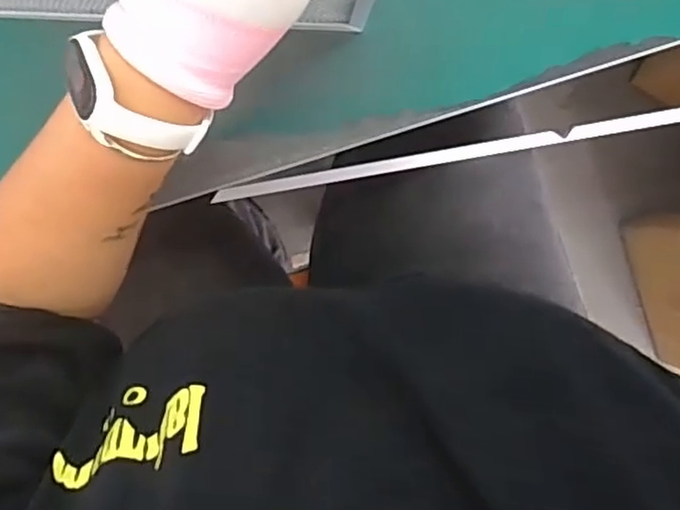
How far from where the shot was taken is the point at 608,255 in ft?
4.287

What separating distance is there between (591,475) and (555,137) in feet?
1.472

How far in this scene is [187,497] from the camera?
9.83 inches

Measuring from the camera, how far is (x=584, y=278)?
53.42 inches

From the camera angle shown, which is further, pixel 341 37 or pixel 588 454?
pixel 341 37

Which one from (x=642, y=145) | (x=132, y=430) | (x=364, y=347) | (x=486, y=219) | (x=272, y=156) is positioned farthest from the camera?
(x=642, y=145)

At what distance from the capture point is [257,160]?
48.6 cm

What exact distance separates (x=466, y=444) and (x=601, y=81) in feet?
3.741

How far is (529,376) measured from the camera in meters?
0.296

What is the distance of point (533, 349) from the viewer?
0.307 meters

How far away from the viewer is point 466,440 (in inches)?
10.91

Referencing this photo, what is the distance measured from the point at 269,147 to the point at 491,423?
0.880 feet

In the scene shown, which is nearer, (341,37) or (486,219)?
(341,37)

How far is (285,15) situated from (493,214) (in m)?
0.425

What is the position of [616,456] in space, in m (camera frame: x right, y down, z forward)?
(0.093, 0.067, 0.270)

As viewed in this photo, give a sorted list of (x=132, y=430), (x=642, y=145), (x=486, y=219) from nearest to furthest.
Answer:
(x=132, y=430) → (x=486, y=219) → (x=642, y=145)

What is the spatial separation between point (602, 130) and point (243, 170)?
0.349 m

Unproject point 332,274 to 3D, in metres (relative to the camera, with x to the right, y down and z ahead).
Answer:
(-0.012, 0.015, 0.673)

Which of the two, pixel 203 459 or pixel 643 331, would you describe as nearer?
pixel 203 459

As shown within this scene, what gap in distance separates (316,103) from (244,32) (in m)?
0.230

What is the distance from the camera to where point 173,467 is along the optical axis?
259 millimetres

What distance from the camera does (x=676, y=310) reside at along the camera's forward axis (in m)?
1.180

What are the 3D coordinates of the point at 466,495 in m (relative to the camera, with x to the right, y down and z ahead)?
(0.040, 0.080, 0.258)
